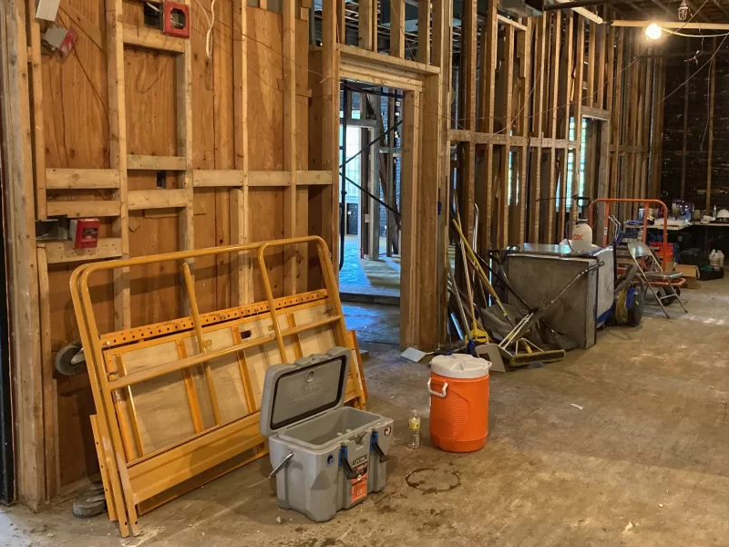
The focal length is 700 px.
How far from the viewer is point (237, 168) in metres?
3.95

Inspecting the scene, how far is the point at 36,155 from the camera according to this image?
2.96 metres

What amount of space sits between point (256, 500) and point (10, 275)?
1.47 meters

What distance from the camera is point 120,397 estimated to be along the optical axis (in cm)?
313

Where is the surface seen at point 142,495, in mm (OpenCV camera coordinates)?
(-952, 952, 3013)

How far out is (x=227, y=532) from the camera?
2.94 metres

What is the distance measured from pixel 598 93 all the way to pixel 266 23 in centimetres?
606

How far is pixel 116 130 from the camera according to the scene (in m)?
3.25

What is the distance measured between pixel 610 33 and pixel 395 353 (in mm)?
5729

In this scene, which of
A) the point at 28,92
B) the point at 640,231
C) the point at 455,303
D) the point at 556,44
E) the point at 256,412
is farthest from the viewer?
the point at 640,231

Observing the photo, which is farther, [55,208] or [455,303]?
[455,303]

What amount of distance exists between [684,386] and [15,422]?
4.30m

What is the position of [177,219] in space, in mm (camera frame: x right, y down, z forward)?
(-976, -283, 3661)

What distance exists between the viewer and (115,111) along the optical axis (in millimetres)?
3244

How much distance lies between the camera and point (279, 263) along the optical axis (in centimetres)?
437

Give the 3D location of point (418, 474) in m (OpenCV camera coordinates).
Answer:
(0.27, 1.01, 3.53)

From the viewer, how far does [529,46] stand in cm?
703

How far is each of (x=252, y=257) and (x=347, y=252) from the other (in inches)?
325

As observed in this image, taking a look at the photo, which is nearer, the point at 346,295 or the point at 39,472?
the point at 39,472

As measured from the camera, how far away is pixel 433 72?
18.4ft

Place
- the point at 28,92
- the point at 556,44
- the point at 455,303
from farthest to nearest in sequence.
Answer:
the point at 556,44 → the point at 455,303 → the point at 28,92

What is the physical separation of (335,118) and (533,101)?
11.3 ft

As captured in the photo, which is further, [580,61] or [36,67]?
[580,61]
